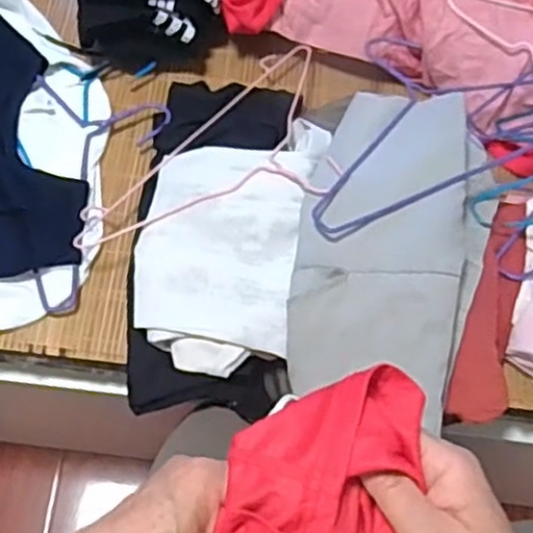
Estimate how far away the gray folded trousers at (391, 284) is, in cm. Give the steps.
Endpoints: (387, 94), (311, 391)
Real size ≈ 28.8 cm
Apparent size = √((387 − 311)² + (391 − 94)²) = 307 px
Focal length ≈ 740 px
Distance from the camera = focal length × real size / apparent size = 740 × 28.8 / 307 = 69.4 cm
